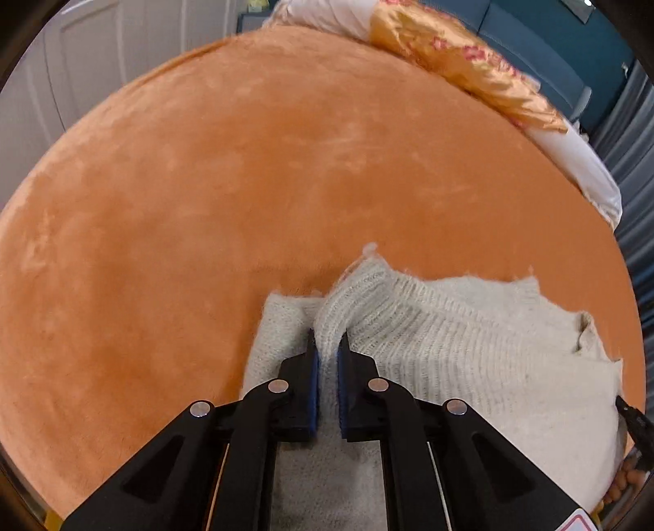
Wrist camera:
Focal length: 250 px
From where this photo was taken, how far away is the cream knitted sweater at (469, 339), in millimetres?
Looking through the camera, the cream knitted sweater at (469, 339) is about 128 mm away.
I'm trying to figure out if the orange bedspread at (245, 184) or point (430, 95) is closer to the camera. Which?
Comparing the orange bedspread at (245, 184) with point (430, 95), the nearer to the camera is the orange bedspread at (245, 184).
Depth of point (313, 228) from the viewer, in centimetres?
Relative to the camera, point (313, 228) sits at a depth of 15.1 cm.
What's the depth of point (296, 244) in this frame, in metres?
Along the camera's viewing axis, point (296, 244) is 0.143 m out.
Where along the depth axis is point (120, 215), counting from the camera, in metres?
Seen from the camera, point (120, 215) lies at a depth of 0.119 m.
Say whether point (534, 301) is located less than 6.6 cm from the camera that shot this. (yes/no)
No.
